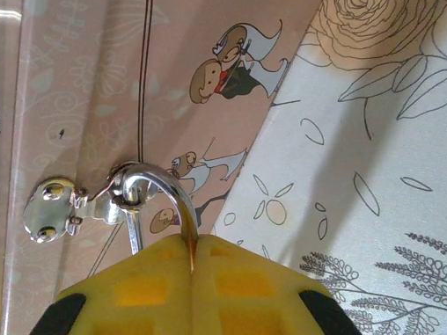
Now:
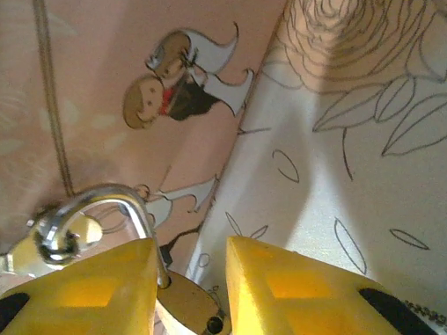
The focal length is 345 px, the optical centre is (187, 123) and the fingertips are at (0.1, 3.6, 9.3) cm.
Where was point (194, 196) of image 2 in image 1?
[226, 166]
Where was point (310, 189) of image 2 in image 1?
[333, 150]
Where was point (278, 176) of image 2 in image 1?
[305, 140]
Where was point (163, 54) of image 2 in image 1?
[225, 42]
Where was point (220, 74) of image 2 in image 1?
[263, 61]
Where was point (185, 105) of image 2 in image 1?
[234, 86]
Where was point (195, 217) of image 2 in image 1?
[225, 185]
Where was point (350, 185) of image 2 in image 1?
[369, 144]
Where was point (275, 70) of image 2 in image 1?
[308, 52]
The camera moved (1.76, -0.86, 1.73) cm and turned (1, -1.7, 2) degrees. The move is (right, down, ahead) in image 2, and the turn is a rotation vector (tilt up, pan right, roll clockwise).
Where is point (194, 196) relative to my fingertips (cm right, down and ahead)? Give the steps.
Match in image 1: (226, 166)
Lens distortion: small
Corrected for the turn = (226, 166) rotated by (-1, 1.7, -2) degrees = (238, 171)
Disparity in x = 238 - 194 = 44 px
Pixels from centre = 238 - 187 = 51 px
Depth = (focal length * move right - pixels from centre * move ahead) / disparity = (345 * 1.76 - 51 * 1.73) / 44 = (607.2 - 88.23) / 44 = 518.97 / 44 = 11.8 cm
Right of the camera = (x - centre x) * depth / focal length = (194 - 187) * 11.8 / 345 = 0.2 cm
Down from the camera = (y - centre y) * depth / focal length = (196 - 123) * 11.8 / 345 = 2.5 cm
Offset = (right, down, depth) - fingertips = (0.2, 2.5, 11.8) - (0.1, 3.6, 9.3) = (0.1, -1.1, 2.5) cm
Would the fingertips close on that exact spot? no
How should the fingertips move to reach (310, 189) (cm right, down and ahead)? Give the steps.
Match in image 1: (333, 150)
Lens distortion: small
Corrected for the turn = (333, 150) rotated by (-1, 1.7, -2) degrees = (346, 151)
Disparity in y = 151 - 189 = -38 px
Pixels from centre = 151 - 123 = 28 px
Depth = (focal length * move down - pixels from centre * move ahead) / disparity = (345 * (-0.86) - 28 * 1.73) / (-38) = (-296.7 - 48.44) / (-38) = -345.14 / (-38) = 9.1 cm
Right of the camera = (x - centre x) * depth / focal length = (310 - 187) * 9.1 / 345 = 3.2 cm
Down from the camera = (y - centre y) * depth / focal length = (189 - 123) * 9.1 / 345 = 1.7 cm
Offset = (right, down, depth) - fingertips = (3.2, 1.7, 9.1) - (0.1, 3.6, 9.3) = (3.1, -1.9, -0.2) cm
Would the fingertips close on that exact spot? maybe
